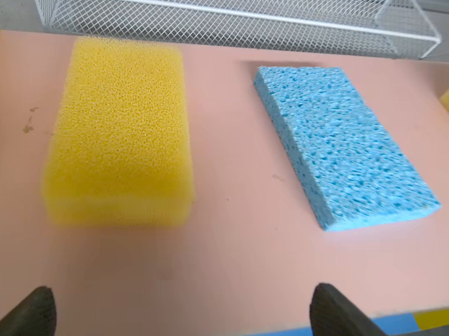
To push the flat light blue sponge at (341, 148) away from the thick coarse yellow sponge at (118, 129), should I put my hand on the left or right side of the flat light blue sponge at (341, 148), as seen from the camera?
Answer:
Left
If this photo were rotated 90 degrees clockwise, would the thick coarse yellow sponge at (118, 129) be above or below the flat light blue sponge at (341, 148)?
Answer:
Above
